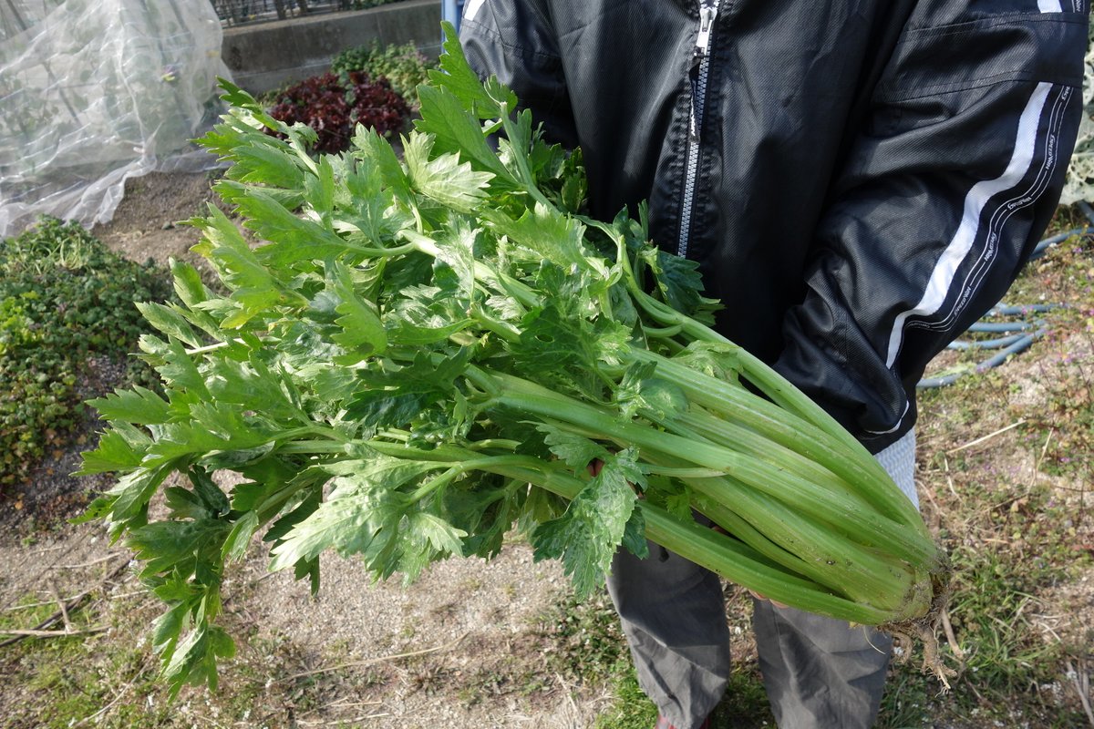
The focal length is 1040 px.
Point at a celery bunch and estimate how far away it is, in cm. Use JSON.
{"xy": [469, 388], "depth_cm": 70.1}
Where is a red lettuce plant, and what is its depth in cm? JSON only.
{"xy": [341, 107], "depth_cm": 225.8}
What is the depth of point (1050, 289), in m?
1.626
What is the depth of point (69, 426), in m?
1.556
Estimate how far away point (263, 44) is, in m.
2.770
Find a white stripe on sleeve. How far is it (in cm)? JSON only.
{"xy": [975, 218], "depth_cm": 73.8}
